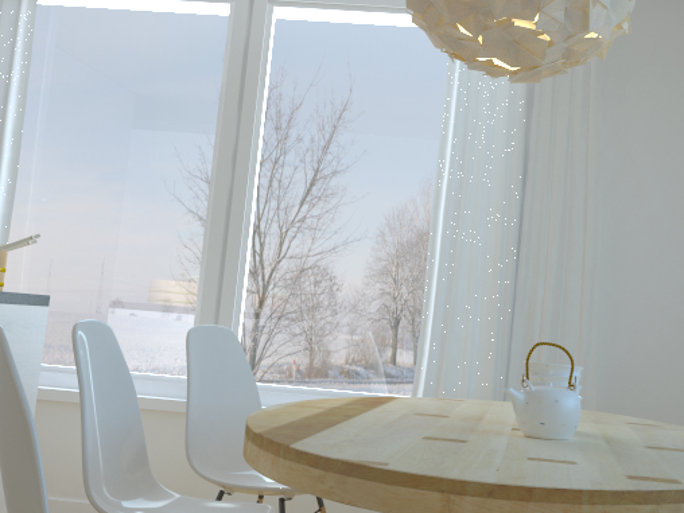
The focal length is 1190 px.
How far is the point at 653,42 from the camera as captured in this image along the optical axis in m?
5.17

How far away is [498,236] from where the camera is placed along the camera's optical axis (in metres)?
5.11

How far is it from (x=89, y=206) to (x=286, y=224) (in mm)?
929

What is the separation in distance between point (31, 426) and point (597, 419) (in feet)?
6.38

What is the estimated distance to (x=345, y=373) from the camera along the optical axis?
5397 millimetres

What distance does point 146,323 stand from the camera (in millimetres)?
5564

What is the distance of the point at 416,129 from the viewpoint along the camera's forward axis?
5.42 meters

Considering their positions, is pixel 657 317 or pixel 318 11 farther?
pixel 318 11

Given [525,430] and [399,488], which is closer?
[399,488]

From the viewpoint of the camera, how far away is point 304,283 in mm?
5457

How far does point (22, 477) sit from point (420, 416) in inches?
49.9

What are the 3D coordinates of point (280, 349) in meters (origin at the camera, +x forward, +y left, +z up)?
(5.45, 0.27, -0.41)

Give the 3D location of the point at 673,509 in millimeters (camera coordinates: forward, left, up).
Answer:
(1916, -532, -405)

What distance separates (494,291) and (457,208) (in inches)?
16.4

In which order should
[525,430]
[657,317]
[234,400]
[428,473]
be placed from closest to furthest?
[428,473]
[525,430]
[234,400]
[657,317]

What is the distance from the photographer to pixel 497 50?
2864 mm

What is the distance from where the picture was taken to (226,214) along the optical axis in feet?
18.2

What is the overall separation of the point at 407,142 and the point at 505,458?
11.0 ft

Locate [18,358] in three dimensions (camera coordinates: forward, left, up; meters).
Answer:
(4.26, 1.10, -0.34)

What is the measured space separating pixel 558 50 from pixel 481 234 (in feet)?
7.67

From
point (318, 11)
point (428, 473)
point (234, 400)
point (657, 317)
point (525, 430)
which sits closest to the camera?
point (428, 473)

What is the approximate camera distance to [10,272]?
569 cm

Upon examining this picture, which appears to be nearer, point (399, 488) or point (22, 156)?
point (399, 488)
